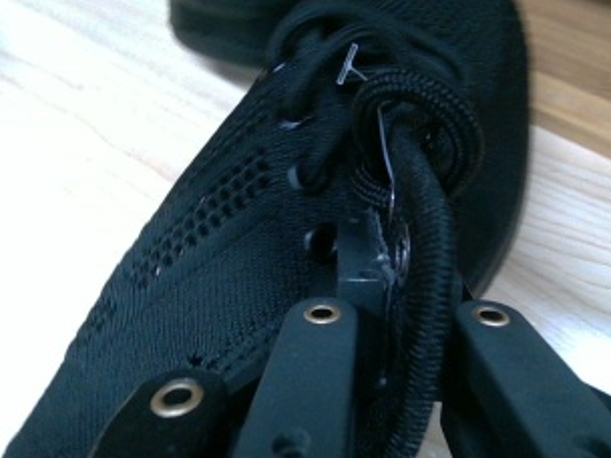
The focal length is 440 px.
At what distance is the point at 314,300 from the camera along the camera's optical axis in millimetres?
80

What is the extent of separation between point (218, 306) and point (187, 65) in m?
0.170

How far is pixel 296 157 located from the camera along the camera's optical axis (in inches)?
4.29

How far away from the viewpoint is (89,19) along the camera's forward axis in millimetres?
259

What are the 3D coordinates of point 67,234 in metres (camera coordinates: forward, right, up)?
(0.193, -0.100, -0.002)

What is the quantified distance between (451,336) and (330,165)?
5.0 cm

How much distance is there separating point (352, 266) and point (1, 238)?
177 millimetres

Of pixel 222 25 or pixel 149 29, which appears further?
pixel 149 29

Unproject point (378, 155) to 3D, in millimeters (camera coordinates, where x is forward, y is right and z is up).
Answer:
(98, 17, 17)

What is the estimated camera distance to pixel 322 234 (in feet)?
0.344

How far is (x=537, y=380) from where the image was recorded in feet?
0.189

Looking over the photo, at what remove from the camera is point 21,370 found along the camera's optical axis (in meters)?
0.168

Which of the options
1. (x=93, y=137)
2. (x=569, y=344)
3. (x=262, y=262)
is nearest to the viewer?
(x=262, y=262)

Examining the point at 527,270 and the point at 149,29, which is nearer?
the point at 527,270

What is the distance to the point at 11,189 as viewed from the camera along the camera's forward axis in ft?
0.682

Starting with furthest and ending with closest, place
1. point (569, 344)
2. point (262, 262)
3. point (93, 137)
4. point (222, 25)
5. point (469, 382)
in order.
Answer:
point (93, 137), point (222, 25), point (569, 344), point (262, 262), point (469, 382)

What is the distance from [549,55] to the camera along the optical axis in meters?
0.197

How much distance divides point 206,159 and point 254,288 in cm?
4.2

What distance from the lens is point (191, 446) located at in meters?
0.053

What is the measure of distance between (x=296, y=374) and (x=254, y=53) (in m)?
0.156

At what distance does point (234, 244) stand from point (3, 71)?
8.53 inches

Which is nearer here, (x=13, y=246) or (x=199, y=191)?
(x=199, y=191)

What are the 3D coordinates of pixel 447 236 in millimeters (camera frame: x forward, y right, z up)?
(80, 27, -1)
